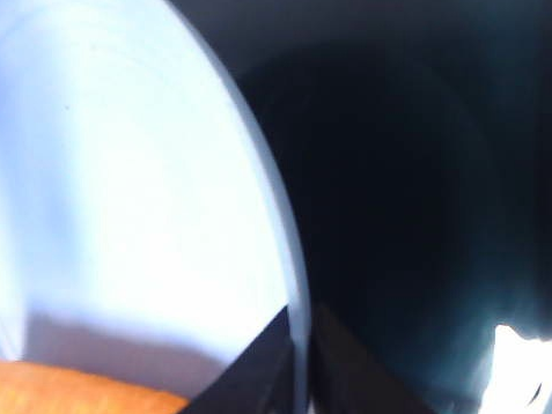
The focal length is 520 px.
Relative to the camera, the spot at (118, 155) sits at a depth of 17 cm.
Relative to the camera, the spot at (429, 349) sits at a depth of 15 cm.
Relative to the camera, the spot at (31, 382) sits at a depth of 17 cm.
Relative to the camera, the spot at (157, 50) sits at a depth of 14 cm.
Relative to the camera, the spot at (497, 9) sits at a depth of 14 cm.
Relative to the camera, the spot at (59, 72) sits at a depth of 17 cm.
